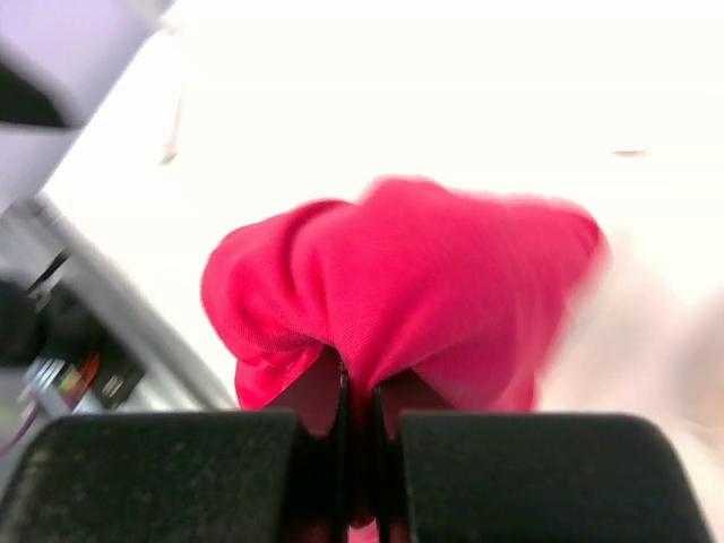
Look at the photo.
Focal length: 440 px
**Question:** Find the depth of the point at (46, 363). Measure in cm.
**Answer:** 46.9 cm

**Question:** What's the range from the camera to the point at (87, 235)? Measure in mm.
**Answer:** 578 mm

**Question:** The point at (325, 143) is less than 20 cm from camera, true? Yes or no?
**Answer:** No

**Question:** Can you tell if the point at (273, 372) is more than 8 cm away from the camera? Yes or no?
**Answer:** Yes

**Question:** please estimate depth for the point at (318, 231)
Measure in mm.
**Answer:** 119 mm

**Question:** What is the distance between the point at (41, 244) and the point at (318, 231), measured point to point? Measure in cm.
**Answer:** 66.3 cm

